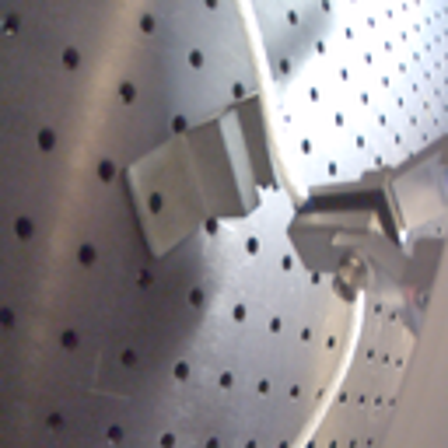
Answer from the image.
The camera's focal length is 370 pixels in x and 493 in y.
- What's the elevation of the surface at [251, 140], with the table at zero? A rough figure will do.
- 0.02m
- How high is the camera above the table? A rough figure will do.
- 0.13m
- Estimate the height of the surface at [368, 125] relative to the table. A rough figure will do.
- 0.00m
